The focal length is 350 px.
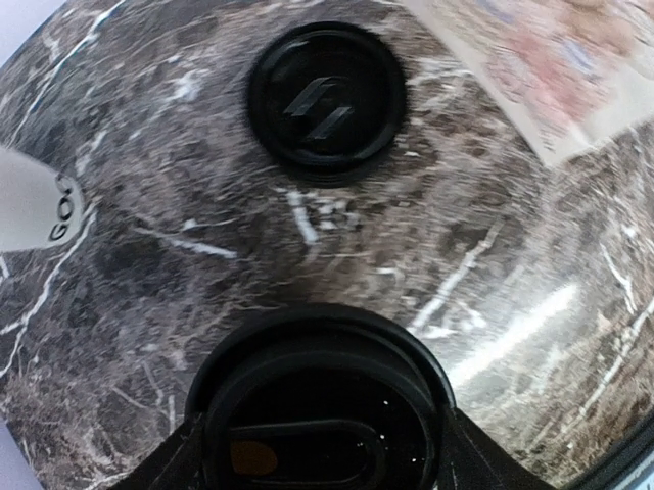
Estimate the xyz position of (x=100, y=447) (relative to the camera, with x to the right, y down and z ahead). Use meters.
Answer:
(-0.200, 0.185, 0.243)

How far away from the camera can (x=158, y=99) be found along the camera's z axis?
0.248 m

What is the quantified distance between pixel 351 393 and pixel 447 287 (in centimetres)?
15.6

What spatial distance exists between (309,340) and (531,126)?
0.713ft

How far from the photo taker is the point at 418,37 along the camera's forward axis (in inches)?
9.13

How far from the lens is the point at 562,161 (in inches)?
8.60

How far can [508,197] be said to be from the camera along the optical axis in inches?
8.73

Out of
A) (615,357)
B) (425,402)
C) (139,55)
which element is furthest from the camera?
(139,55)

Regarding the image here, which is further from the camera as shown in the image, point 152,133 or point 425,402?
point 152,133

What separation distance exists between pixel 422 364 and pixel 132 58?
325 millimetres

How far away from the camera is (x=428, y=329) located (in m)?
0.223

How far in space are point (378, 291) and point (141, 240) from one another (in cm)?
17.8

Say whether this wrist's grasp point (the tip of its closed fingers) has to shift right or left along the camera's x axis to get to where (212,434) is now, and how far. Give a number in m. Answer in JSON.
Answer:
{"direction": "left", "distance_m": 0.031}

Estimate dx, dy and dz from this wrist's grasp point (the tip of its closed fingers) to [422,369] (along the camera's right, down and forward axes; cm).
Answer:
(2.8, -1.8, 0.3)

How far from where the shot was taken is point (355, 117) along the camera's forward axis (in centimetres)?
18.6

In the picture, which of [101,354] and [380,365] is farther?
[101,354]

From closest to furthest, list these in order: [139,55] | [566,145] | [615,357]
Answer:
[566,145] < [615,357] < [139,55]

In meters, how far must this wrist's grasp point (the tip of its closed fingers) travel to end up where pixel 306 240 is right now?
0.152

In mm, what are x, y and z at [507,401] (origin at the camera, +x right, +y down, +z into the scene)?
(139, 114, 215)

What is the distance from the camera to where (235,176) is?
239 millimetres

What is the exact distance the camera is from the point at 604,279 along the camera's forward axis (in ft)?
0.693

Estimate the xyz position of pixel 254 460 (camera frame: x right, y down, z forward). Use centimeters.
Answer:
(-1.8, 6.2, 8.8)

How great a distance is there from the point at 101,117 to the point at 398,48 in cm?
25.4

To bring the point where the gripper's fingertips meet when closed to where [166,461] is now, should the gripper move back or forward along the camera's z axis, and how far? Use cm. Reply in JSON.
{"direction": "back", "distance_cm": 2.9}

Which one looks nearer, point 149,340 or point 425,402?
point 425,402

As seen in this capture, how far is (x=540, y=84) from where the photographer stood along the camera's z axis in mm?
171

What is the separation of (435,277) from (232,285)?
0.138 metres
